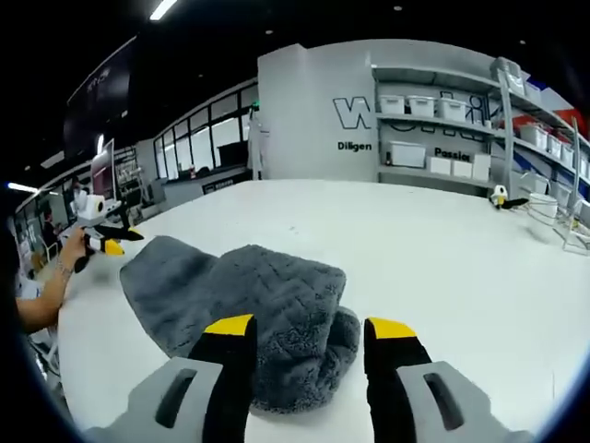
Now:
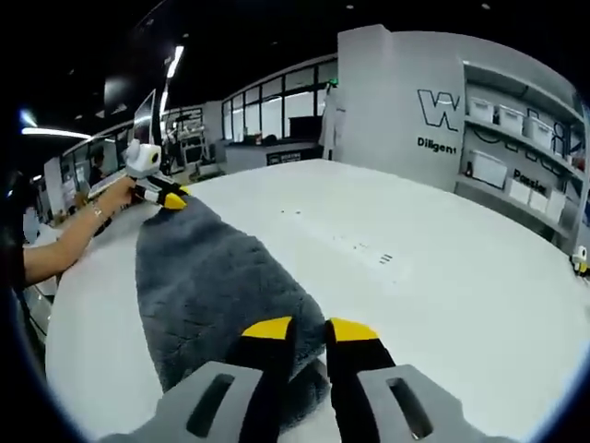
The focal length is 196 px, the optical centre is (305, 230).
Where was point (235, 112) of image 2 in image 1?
[167, 148]
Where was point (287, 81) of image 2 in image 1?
[212, 111]
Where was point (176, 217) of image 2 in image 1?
moved
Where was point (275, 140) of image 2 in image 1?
[208, 171]
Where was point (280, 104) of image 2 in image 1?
[208, 135]
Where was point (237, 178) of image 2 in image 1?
[183, 209]
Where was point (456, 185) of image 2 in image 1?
[379, 175]
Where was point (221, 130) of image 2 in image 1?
[155, 170]
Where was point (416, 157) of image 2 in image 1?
[338, 160]
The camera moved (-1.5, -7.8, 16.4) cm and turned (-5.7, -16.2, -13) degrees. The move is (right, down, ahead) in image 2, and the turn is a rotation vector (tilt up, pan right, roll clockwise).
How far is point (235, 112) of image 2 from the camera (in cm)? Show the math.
In image 1: (167, 148)
Lens distortion: too large to triangulate
Depth ≈ 511.1 cm
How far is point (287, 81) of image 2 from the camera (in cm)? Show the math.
In image 1: (212, 111)
Lens distortion: too large to triangulate
Depth ≈ 344.0 cm
